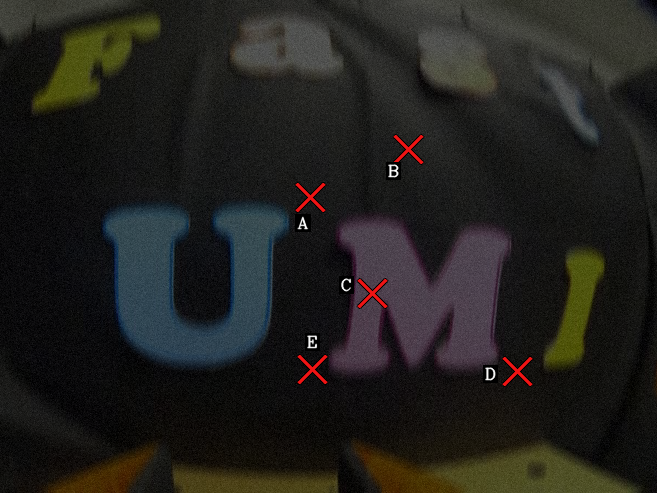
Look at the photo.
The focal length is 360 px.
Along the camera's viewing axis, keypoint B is 66.6 centimetres out.
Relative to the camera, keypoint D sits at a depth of 65.4 centimetres.
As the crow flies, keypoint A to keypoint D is 60.3 centimetres.
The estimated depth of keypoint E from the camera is 59.8 centimetres.
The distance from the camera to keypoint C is 61.4 centimetres.
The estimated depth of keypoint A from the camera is 62.2 centimetres.
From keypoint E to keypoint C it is 18.9 centimetres.
